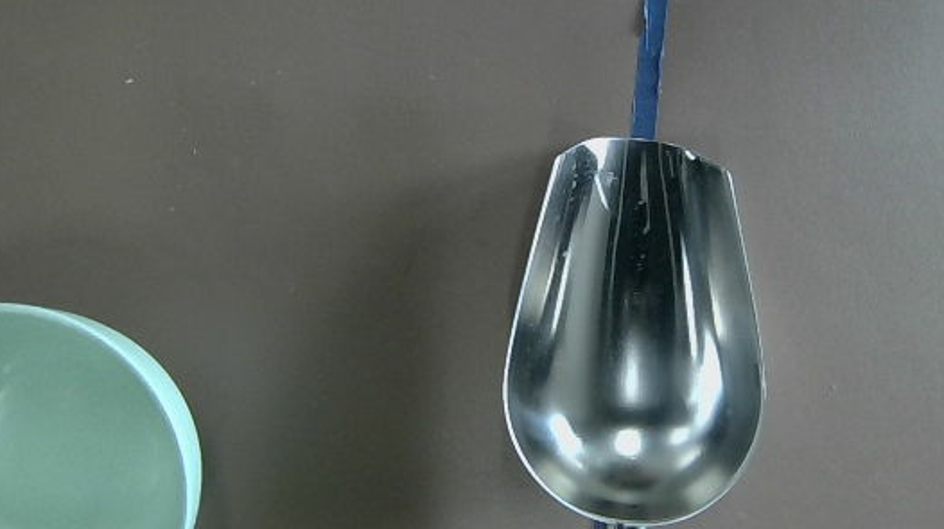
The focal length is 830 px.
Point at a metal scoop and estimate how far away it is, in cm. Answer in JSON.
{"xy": [632, 390], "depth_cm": 32.0}
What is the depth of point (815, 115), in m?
0.346
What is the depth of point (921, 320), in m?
0.347
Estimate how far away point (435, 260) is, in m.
0.347
